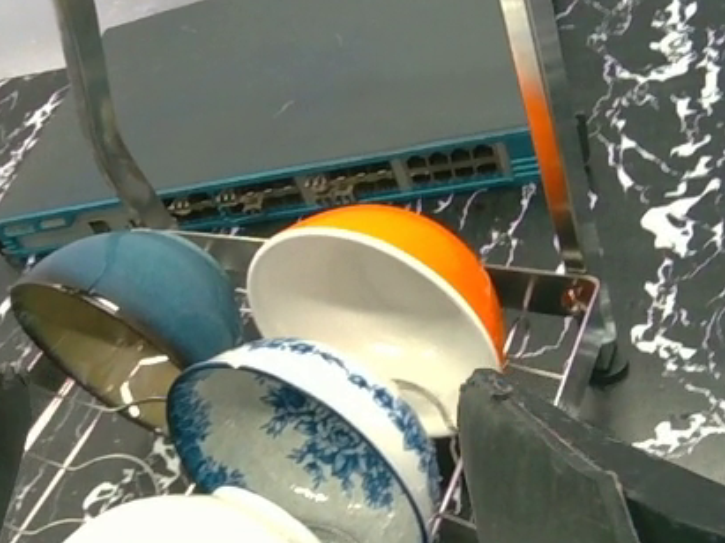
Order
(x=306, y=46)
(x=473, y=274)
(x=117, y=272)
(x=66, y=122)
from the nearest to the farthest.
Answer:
(x=473, y=274) < (x=117, y=272) < (x=306, y=46) < (x=66, y=122)

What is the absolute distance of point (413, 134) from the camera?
496 millimetres

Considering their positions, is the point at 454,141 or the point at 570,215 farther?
the point at 454,141

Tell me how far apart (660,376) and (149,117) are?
17.44 inches

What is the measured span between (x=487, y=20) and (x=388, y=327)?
0.312 m

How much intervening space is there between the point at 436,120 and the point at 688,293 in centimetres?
18.5

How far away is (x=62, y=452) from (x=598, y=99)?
41.9 cm

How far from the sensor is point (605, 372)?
38.9 centimetres

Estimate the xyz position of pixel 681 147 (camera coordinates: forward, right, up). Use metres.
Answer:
(0.476, 0.187, 0.073)

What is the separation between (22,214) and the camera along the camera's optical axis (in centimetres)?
59.4

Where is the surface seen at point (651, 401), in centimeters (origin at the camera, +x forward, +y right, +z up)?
(37.4, 13.5, -6.1)

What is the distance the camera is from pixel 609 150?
495 millimetres

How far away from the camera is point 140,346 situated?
1.307 feet

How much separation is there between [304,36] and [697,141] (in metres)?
0.312

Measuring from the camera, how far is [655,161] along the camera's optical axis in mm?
476

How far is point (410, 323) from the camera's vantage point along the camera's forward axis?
1.050ft

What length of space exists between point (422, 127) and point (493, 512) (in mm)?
394

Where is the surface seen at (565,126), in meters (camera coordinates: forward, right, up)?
(0.291, 0.073, 0.053)

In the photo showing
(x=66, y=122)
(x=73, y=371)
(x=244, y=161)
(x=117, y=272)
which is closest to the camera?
(x=117, y=272)

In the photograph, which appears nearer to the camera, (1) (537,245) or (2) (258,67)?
(1) (537,245)

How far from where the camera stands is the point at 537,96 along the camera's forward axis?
274 mm

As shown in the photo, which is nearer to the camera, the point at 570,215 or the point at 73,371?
the point at 570,215

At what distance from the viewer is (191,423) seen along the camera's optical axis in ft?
1.046
